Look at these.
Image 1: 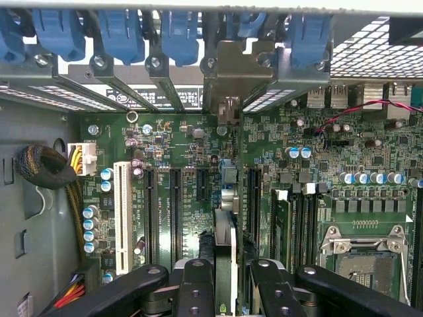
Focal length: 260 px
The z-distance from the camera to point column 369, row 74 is 16.4 centimetres.
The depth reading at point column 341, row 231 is 21.4 centimetres.
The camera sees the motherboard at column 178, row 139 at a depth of 20.4 centimetres.
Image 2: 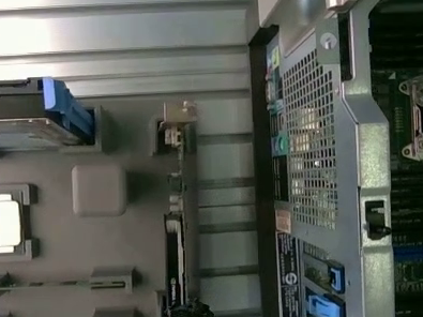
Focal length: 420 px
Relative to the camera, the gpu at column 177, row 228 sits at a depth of 29.5 centimetres.
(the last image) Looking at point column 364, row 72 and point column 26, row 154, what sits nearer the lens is point column 364, row 72.
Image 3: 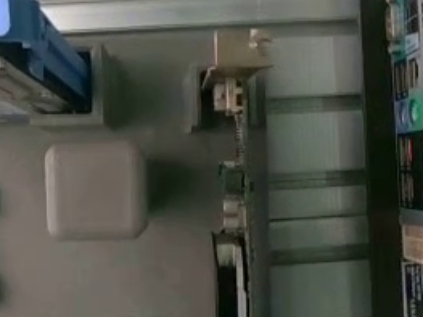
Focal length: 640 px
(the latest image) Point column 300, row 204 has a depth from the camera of 33.4 centimetres.
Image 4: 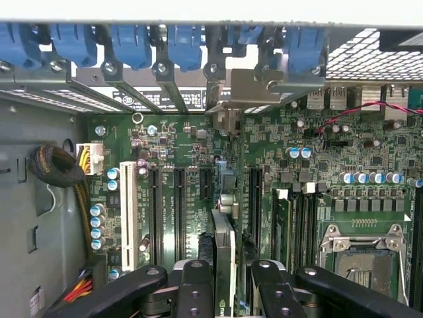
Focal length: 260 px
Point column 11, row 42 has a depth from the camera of 8.6 centimetres.
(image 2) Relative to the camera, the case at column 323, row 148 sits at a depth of 26.4 centimetres.
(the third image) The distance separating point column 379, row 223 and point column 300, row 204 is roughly 4.2 centimetres.
